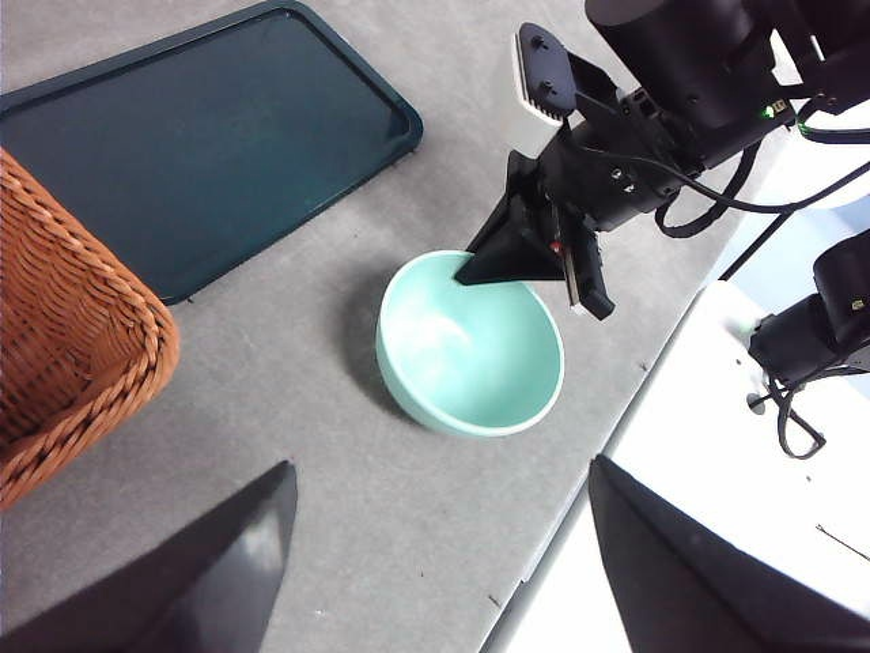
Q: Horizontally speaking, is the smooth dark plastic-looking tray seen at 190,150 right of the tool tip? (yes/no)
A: no
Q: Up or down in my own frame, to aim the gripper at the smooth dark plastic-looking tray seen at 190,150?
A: up
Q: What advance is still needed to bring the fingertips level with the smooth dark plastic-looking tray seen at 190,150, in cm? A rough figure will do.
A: about 31 centimeters
